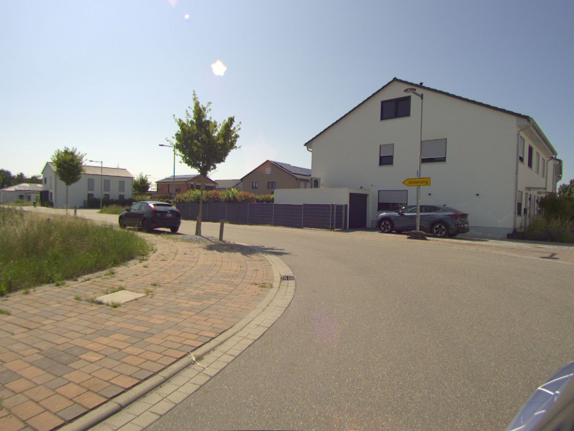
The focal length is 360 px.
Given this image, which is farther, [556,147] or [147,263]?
[556,147]

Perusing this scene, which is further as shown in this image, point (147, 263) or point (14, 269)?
point (147, 263)

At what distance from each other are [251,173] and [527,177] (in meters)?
52.8

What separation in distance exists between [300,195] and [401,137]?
7.32 m

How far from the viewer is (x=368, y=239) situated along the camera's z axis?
16.0m

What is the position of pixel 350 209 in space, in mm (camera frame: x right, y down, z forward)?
(3900, -325, 22311)

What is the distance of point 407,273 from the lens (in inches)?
330

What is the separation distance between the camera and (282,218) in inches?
907

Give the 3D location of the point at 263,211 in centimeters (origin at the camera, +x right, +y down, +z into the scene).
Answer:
(-166, -26, 2424)

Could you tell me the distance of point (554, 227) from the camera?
18.7 meters

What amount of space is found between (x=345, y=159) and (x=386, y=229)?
288 inches

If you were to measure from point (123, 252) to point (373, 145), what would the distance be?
1902 cm

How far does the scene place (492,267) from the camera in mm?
9614

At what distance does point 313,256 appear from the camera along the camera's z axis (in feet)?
35.6

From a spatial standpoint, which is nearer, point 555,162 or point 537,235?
point 537,235

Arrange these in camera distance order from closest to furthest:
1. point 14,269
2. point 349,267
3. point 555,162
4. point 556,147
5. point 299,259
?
1. point 14,269
2. point 349,267
3. point 299,259
4. point 556,147
5. point 555,162

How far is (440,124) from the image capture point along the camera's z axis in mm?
21191

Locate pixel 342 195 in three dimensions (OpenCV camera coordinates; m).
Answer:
(3.34, -1.19, 21.92)

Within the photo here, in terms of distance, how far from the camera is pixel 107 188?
214 feet

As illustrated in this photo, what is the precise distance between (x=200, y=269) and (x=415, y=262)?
19.6 feet

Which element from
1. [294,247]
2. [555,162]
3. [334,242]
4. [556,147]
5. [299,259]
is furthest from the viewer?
[555,162]

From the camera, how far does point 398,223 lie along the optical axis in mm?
19123

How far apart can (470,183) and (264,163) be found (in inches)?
1968
